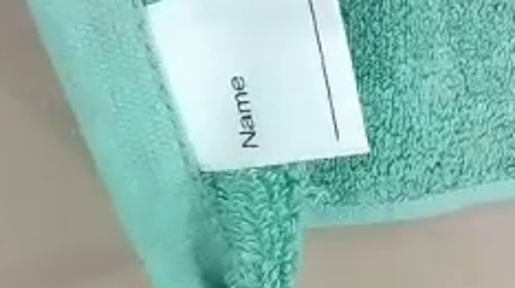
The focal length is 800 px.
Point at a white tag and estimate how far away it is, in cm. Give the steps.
Pixel: (251, 45)
Edge pixels: (172, 94), (348, 53)
Size in pixels = √((348 − 172)² + (94 − 53)²) = 181 px
Actual size ≈ 3.0 cm
Depth = focal length × actual size / size in pixels = 800 × 3.0 / 181 = 13.3 cm
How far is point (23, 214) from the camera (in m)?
0.223
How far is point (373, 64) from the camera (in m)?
0.223
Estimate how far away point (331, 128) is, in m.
0.132
